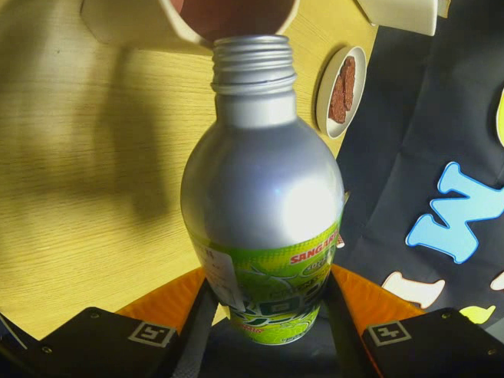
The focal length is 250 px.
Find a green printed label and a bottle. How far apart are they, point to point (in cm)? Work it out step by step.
Green printed label: at (265, 280), depth ≈ 8.8 cm
Bottle: at (262, 180), depth ≈ 7.4 cm
Offset in the image plane ≈ 4.5 cm
Depth offset = 8.8 - 7.4 = 1.4 cm
Distance = sqrt(offset in the image plane^2 + depth offset^2) = sqrt(4.5^2 + 1.4^2) = 4.7 cm
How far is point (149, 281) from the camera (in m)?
0.28
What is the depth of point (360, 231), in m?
0.76
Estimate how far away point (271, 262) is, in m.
0.08
